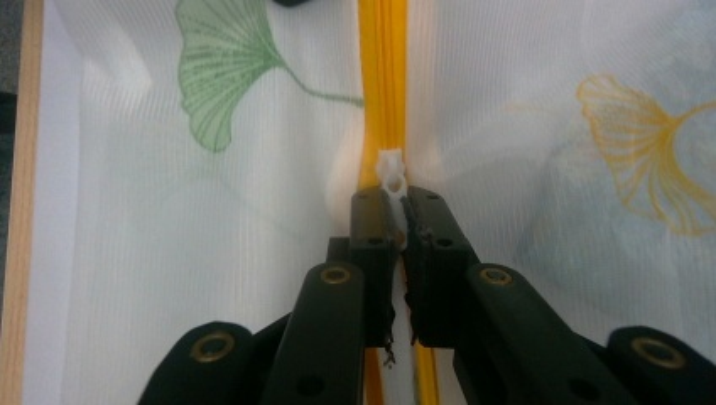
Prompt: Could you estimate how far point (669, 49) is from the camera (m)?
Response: Point (669, 49) appears at a camera distance of 0.123 m.

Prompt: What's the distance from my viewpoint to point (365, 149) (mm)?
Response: The camera sees point (365, 149) at a depth of 99 mm.

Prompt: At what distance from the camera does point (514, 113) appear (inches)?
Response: The camera sees point (514, 113) at a depth of 3.9 in.

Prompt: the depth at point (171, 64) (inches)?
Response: The camera sees point (171, 64) at a depth of 4.7 in.

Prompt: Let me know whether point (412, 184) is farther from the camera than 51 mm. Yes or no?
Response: yes

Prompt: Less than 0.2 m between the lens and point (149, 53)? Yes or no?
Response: yes

